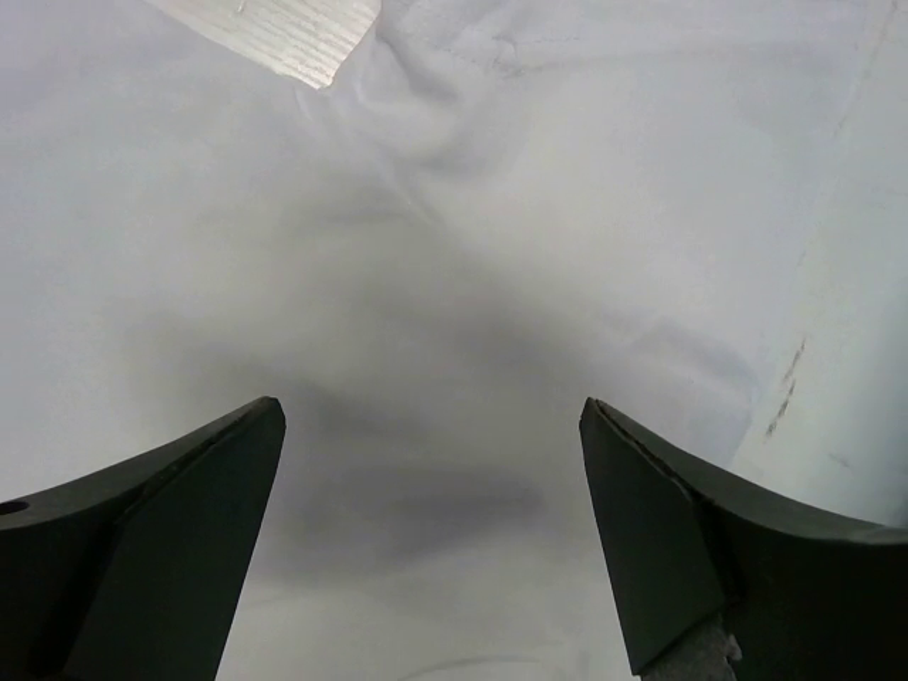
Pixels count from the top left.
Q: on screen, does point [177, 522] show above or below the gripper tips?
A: below
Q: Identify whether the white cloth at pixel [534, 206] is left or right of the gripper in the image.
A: right
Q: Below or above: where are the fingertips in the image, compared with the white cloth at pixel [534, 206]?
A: below
